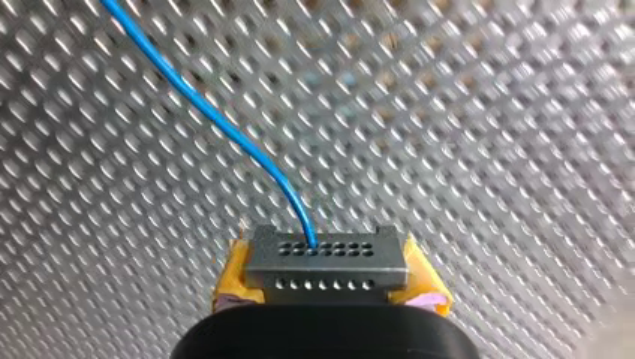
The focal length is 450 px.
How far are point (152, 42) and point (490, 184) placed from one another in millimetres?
202

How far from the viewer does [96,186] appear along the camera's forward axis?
28.2 centimetres

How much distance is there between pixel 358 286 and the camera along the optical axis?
11.6 centimetres

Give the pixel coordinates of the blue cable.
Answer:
(217, 118)

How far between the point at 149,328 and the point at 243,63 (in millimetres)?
250

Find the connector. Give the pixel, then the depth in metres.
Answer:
(327, 259), 0.118 metres

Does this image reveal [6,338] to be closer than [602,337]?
No

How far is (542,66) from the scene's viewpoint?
223 millimetres

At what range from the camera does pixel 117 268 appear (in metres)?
0.33

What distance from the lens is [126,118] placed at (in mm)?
252

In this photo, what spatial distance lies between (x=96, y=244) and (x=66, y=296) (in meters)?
0.07

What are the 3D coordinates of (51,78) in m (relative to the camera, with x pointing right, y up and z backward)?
(-0.141, 0.060, -0.238)

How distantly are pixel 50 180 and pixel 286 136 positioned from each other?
153 millimetres

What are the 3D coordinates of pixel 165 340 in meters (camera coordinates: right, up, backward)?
(-0.130, -0.125, -0.381)

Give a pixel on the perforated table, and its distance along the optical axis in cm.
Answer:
(485, 150), 25.4 cm

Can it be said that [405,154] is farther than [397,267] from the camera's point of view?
Yes

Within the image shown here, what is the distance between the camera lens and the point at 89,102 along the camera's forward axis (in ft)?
0.81

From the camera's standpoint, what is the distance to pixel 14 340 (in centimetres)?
39.2

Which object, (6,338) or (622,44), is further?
(6,338)

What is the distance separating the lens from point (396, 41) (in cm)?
21.9
